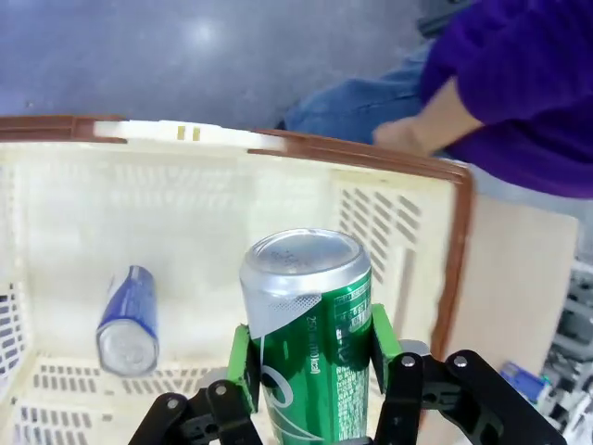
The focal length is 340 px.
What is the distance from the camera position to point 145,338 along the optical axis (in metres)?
0.22

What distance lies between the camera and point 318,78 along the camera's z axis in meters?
1.27

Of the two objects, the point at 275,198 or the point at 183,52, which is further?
the point at 183,52

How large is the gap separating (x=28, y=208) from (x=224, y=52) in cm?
105.7

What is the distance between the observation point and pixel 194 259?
13.94 inches

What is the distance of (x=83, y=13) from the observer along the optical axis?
88.8 centimetres

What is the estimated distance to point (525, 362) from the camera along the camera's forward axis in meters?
0.70

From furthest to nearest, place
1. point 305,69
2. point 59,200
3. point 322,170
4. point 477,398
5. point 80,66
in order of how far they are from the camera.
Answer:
point 305,69, point 80,66, point 322,170, point 59,200, point 477,398

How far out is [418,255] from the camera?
26.0 cm

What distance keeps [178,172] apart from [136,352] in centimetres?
18.8

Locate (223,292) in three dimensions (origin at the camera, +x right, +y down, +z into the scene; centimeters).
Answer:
(-8.4, 7.3, 37.2)

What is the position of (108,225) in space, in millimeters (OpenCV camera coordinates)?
(-197, -2, 314)

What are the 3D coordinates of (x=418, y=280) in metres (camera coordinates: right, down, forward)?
(0.098, 0.042, 0.257)

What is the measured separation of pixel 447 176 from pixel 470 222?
4.0cm

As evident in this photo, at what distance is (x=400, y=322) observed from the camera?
27.8cm

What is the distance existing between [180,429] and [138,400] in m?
0.25

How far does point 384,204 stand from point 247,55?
109.1 cm

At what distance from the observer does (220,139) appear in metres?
0.16

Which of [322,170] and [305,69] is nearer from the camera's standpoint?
[322,170]

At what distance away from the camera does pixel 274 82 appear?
1.21 metres

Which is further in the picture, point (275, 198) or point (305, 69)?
point (305, 69)

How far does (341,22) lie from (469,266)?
3.974 ft

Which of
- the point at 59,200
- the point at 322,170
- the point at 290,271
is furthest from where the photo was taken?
the point at 322,170
